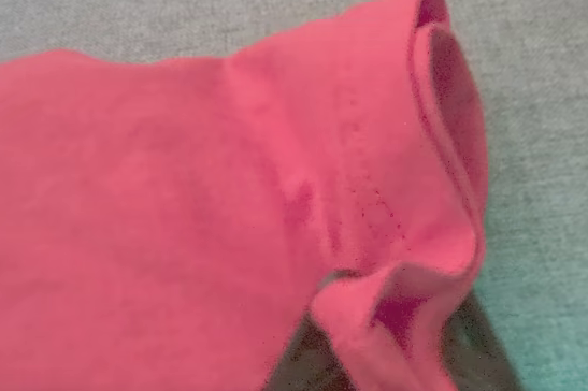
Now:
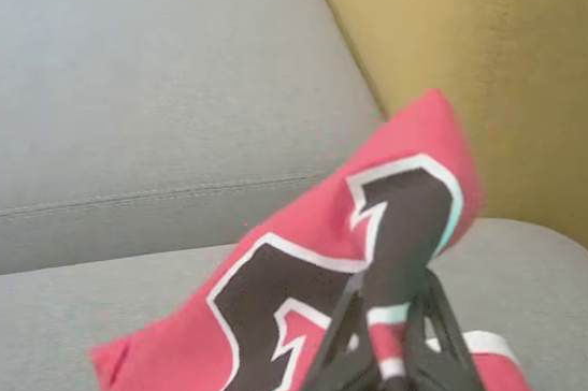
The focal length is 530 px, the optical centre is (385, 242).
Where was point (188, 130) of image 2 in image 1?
out of view
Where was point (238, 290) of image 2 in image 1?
moved
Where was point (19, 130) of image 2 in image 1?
out of view
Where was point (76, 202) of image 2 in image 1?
out of view
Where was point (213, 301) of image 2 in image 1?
moved
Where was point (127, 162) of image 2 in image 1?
out of view
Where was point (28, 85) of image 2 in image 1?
out of view
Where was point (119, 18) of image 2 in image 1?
out of view
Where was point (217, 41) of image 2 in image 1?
out of view
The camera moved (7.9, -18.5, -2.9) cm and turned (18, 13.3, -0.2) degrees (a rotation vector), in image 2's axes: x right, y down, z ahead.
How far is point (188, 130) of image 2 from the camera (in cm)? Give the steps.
Same point in image 1: out of view, so can't triangulate
Estimated depth ≈ 49.2 cm
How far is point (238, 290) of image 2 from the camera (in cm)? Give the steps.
Same point in image 1: it moved, so can't triangulate
Estimated depth ≈ 12.7 cm
